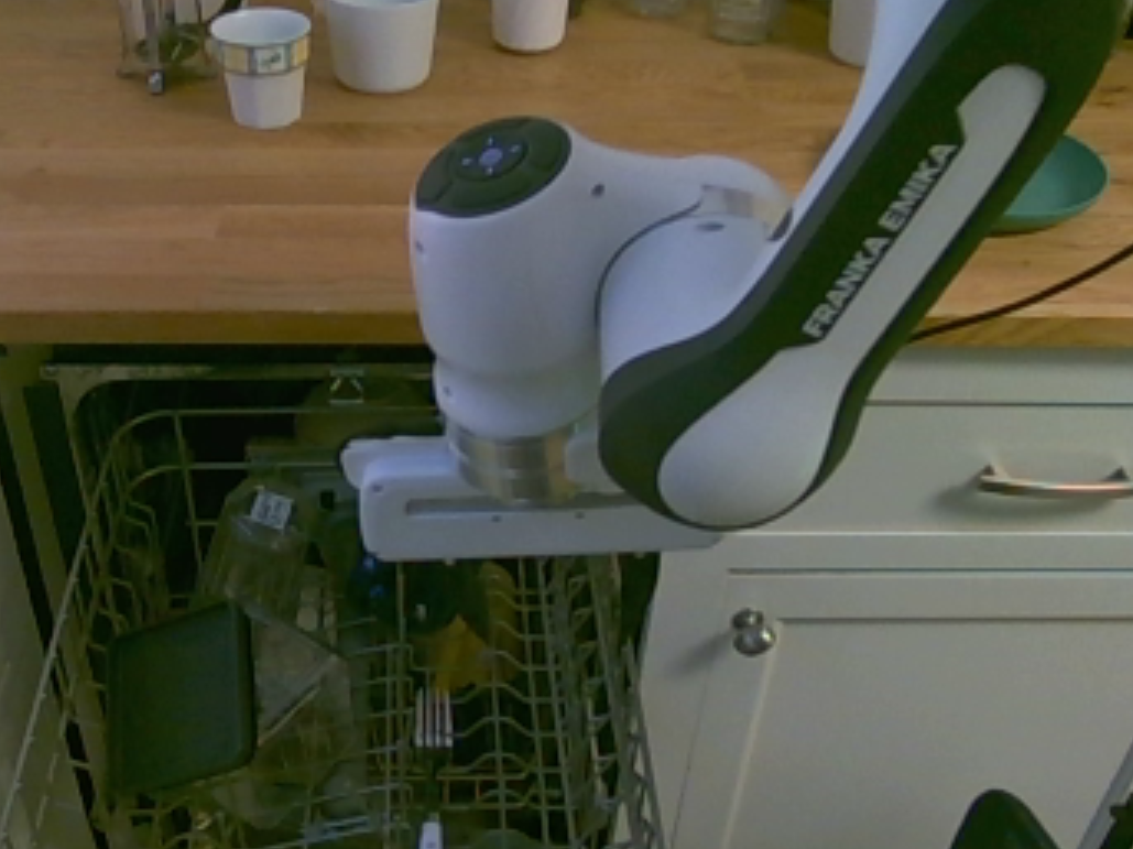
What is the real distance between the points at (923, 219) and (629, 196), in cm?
13.4
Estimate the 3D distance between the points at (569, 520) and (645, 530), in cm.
4.0
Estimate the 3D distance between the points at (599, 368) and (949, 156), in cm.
20.6
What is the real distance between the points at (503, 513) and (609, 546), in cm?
6.1
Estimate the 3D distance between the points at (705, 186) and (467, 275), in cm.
11.1
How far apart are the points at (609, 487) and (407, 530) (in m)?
0.120
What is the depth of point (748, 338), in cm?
48.8
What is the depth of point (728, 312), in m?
0.501
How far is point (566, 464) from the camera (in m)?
0.632
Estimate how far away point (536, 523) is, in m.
0.700
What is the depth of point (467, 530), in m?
0.711
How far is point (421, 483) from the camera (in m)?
0.688
